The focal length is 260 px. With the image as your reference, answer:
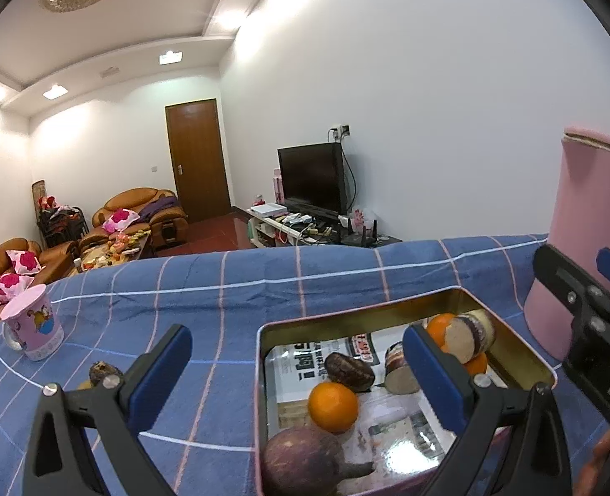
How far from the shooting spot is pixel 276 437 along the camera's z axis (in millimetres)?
108

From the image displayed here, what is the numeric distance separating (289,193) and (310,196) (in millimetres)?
323

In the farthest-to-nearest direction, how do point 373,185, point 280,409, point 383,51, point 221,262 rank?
point 373,185, point 383,51, point 221,262, point 280,409

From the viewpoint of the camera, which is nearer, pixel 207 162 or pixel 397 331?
pixel 397 331

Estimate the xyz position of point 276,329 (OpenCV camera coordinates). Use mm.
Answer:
(-24, 69, 208)

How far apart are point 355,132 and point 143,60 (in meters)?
3.52

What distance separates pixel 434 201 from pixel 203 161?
3858 mm

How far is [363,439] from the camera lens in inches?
5.43

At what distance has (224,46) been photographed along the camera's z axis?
2.86 meters

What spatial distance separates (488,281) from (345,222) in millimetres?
1197

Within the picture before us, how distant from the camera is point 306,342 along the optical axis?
0.22 metres

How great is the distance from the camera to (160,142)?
3.42 meters

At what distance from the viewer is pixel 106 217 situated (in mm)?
2807

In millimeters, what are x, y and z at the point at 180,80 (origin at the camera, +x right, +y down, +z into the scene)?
(-2073, -2878, 3272)

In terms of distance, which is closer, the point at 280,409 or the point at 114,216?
the point at 280,409

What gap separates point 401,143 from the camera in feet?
3.87

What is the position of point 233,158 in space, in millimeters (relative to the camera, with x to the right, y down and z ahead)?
(-1127, -1440, 3794)

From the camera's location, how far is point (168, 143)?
3502mm

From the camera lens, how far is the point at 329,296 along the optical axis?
26.4 centimetres

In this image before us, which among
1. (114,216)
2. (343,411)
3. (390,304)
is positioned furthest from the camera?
(114,216)

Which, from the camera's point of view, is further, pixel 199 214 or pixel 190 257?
pixel 199 214

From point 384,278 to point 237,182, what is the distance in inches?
157.19

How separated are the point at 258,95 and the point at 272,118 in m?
0.48
